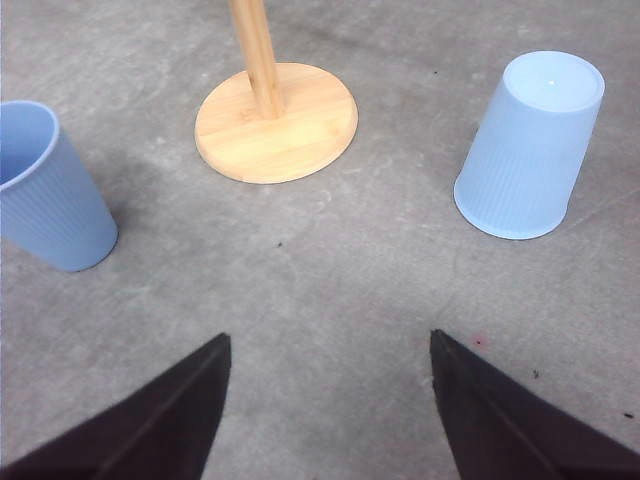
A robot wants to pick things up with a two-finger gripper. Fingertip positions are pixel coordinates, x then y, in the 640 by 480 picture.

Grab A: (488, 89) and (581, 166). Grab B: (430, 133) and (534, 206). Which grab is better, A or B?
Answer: A

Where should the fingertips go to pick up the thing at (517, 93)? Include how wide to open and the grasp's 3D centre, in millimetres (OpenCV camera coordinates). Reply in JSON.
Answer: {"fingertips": [[468, 112], [606, 148]], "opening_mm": 84, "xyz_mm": [130, -69, 286]}

